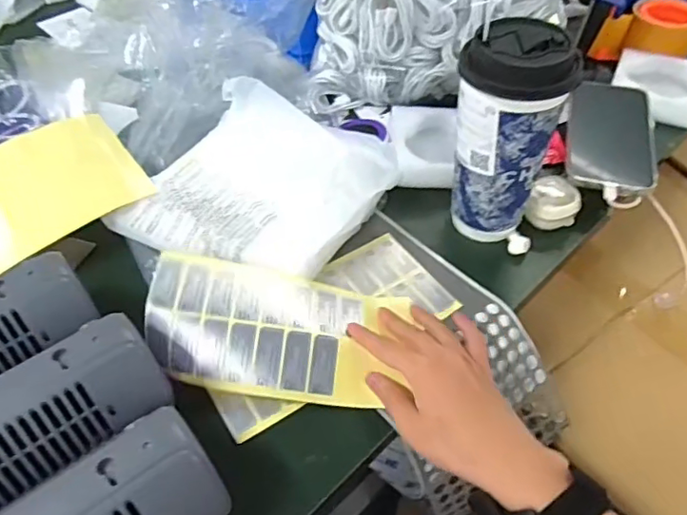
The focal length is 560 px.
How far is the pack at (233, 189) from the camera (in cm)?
53.2
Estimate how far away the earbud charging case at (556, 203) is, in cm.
52.6
